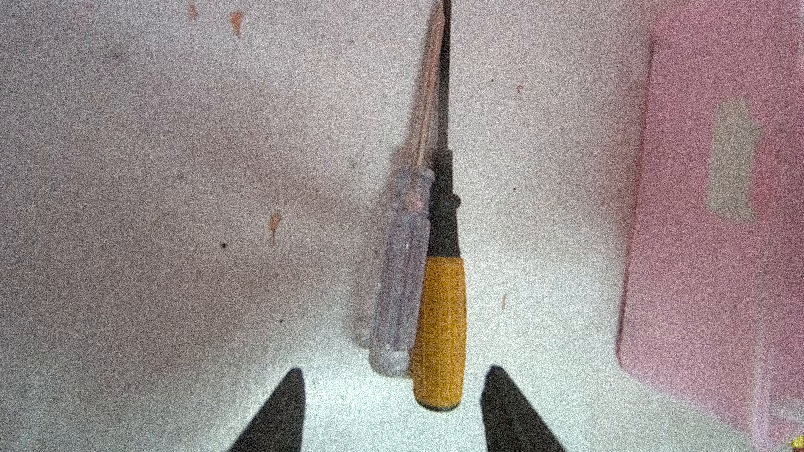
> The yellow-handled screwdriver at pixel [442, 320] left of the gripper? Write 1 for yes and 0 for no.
0
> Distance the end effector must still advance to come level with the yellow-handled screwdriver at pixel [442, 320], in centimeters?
approximately 3.6 cm
